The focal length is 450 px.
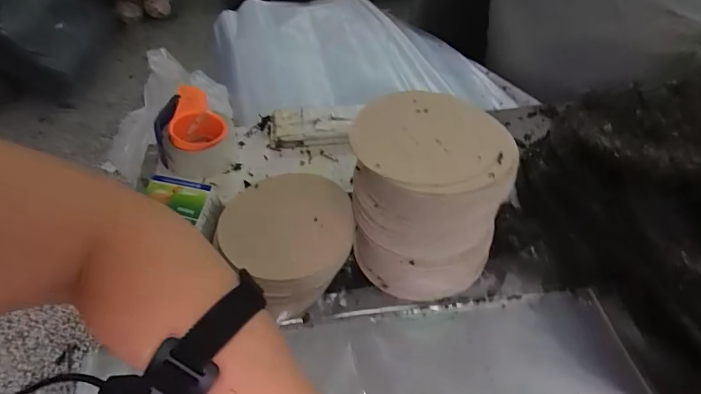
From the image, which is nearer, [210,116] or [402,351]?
[402,351]

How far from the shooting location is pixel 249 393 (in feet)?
0.799

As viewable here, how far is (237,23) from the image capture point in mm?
1180

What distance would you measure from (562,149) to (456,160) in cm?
20.7

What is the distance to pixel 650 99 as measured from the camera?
507mm

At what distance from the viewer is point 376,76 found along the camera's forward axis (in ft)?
3.412

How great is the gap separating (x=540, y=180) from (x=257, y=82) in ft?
2.710

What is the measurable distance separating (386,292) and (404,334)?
2.07 inches

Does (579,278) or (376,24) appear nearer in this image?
(579,278)

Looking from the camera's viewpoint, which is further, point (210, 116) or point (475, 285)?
point (210, 116)

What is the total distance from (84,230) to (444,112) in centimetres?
38.2

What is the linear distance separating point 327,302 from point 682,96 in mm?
449

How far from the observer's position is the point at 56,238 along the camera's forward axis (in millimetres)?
244

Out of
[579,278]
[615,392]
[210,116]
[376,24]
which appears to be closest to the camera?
[615,392]

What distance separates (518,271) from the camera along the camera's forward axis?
54.8cm

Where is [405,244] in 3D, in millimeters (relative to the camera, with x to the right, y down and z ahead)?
(58, 50, 468)

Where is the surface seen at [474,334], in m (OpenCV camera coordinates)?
(0.137, 0.152, 0.492)

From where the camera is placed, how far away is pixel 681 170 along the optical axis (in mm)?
446

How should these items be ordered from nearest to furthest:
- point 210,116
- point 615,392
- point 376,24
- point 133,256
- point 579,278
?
point 133,256
point 615,392
point 579,278
point 210,116
point 376,24

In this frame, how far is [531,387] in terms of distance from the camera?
1.494 feet

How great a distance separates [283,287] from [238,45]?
87.8cm

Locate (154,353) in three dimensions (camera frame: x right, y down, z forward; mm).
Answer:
(-109, 87, 248)

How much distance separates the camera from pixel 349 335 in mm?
498
